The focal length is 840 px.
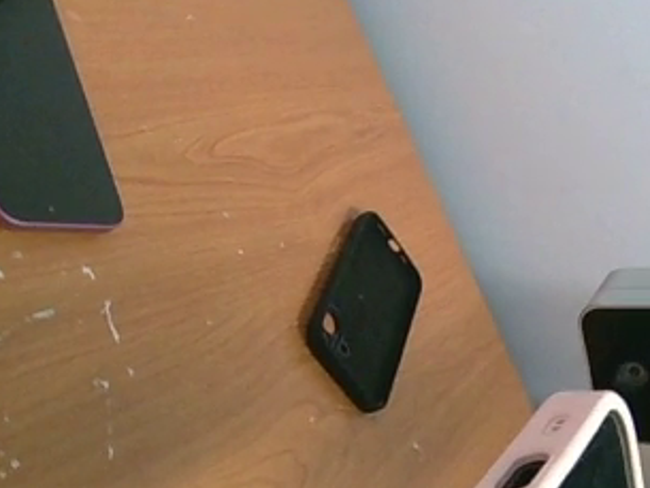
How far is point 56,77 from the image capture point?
1.344 feet

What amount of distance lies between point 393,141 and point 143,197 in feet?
1.090

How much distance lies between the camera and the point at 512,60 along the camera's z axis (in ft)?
2.442

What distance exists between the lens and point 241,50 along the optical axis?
0.579 metres

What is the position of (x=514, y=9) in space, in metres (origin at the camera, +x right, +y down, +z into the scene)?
(0.169, -0.207, 0.738)

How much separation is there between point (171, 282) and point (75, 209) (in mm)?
66

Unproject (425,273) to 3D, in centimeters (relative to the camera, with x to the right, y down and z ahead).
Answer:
(8.2, 2.4, 67.0)

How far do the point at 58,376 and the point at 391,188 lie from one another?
38.5 centimetres

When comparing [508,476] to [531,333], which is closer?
[508,476]

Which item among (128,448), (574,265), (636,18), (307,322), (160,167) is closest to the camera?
(128,448)

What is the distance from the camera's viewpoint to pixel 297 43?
648 mm

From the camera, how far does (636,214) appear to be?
71.4 centimetres

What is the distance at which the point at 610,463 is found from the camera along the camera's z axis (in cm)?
12.9

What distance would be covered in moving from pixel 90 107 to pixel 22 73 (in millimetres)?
45

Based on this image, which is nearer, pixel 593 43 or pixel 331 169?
pixel 331 169

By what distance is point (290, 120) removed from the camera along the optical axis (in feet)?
1.942

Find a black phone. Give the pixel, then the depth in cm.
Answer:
(367, 312), 55.8 cm

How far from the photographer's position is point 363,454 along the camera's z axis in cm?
50.3

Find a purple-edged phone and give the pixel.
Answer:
(11, 73)
